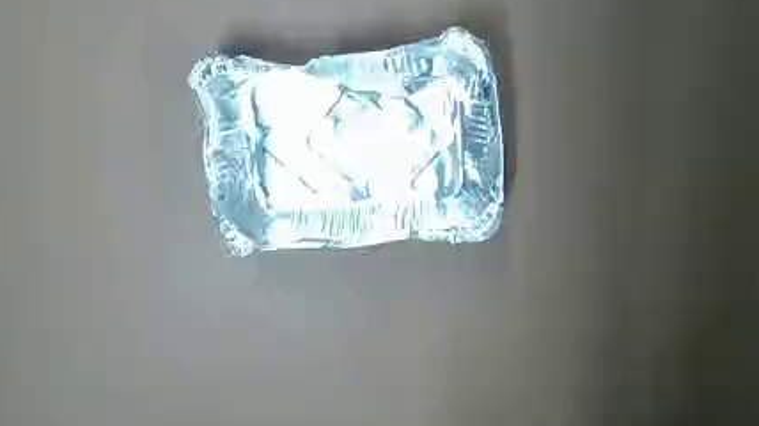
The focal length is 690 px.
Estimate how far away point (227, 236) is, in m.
0.54
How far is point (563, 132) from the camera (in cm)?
54.1
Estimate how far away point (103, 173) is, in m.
0.58
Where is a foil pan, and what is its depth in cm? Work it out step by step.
Location: (367, 148)
Edges: (204, 162), (500, 131)
Span in the image = √((500 - 204)² + (162 - 131)²) = 298 px
Actual span ≈ 23.0 cm
Distance from the camera = focal length × actual span / span in the image = 690 × 23.0 / 298 = 53.3 cm
